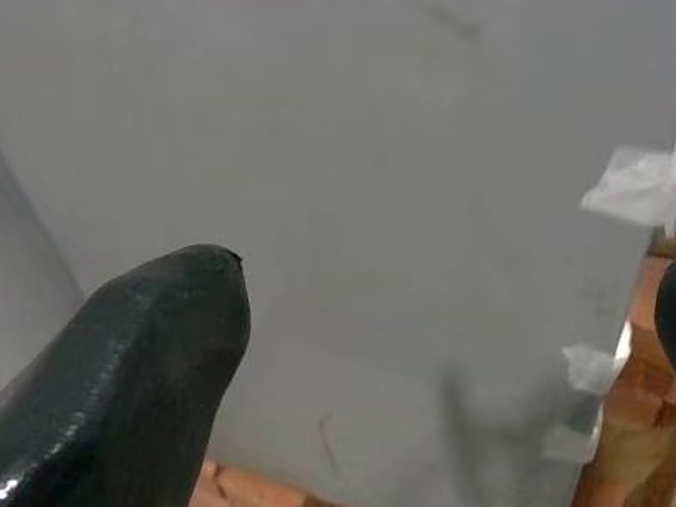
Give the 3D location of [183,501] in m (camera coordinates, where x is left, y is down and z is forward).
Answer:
(0.018, 0.029, 0.084)

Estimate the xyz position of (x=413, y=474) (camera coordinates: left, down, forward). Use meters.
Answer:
(-0.061, 0.176, 0.540)

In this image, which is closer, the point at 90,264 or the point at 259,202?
the point at 259,202

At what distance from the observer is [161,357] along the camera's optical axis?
0.246 feet

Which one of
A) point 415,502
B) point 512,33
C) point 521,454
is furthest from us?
point 415,502

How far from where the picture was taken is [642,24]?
0.21 meters

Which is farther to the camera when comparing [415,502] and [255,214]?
[415,502]

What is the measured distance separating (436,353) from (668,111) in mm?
213

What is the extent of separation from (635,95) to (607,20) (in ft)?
0.10

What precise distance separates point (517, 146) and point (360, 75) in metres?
0.07

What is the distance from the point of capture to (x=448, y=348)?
395 mm

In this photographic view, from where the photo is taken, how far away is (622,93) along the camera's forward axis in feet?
0.77

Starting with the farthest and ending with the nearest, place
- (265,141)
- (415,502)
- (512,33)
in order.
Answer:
(415,502), (265,141), (512,33)

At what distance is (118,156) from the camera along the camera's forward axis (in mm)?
418

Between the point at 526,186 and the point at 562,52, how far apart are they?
6.6cm

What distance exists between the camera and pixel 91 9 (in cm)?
33.9

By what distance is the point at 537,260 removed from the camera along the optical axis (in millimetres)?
313

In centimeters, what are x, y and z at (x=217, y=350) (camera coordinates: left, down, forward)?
(1.6, 1.3, 9.4)

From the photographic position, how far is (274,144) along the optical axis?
34.5 cm

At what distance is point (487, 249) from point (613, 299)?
0.06 meters

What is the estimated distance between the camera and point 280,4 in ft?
0.93

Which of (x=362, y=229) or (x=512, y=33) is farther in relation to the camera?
(x=362, y=229)

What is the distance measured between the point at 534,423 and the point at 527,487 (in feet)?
0.29
